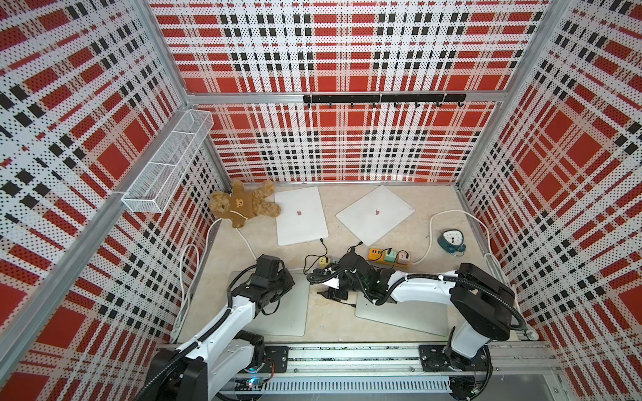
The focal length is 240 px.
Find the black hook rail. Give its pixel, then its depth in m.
(352, 99), 0.897 m
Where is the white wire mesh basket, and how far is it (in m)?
(152, 190), 0.695 m
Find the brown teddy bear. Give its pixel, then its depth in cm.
(239, 205), 104.7 cm
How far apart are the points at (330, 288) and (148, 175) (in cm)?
62.2
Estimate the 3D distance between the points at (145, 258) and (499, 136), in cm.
133.3
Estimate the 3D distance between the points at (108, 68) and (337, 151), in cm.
79.3
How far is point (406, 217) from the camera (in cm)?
110.0
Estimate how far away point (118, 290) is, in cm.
64.1
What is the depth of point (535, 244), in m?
0.821
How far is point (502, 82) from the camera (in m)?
0.890
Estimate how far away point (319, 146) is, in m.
1.126
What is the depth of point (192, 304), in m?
0.873
